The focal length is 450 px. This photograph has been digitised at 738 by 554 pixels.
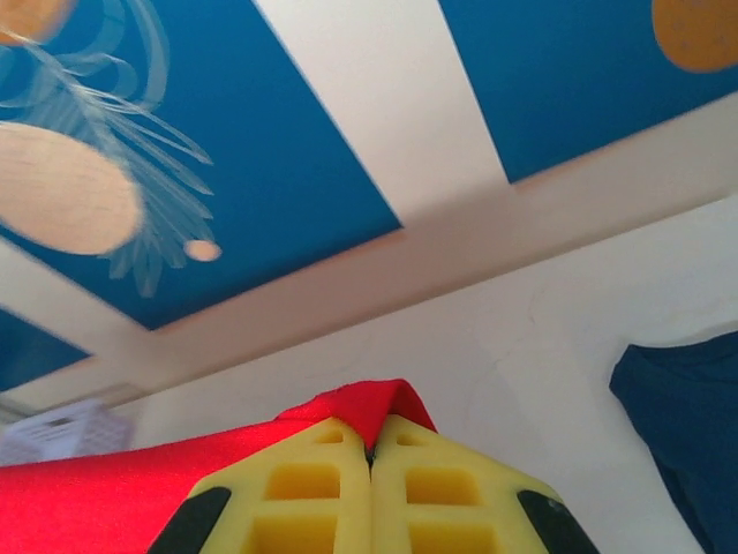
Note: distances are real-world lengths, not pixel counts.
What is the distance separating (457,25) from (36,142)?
1.323 ft

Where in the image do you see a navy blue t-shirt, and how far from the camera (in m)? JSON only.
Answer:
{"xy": [680, 404], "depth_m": 0.366}

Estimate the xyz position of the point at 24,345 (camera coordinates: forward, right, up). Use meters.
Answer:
(0.683, -0.521, -0.104)

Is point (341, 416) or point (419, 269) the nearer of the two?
point (341, 416)

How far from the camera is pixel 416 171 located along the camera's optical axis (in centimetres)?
46.6

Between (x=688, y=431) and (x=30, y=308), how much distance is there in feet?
2.52

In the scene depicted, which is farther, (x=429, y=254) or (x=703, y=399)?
(x=429, y=254)

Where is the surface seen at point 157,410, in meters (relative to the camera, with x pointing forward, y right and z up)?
(0.755, -0.351, -0.223)

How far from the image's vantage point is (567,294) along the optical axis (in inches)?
20.17

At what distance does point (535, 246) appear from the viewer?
0.55 meters

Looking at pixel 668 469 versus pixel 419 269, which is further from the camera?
pixel 419 269

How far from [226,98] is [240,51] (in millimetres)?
45

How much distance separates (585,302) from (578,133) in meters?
0.18

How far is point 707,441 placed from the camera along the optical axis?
0.34 meters

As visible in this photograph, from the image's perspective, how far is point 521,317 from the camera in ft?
1.72

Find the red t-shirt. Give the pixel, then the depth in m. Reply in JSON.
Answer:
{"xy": [363, 406], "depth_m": 0.089}

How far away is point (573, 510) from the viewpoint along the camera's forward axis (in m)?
0.39

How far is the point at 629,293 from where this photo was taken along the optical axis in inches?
18.82

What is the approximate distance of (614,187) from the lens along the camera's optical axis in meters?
0.49
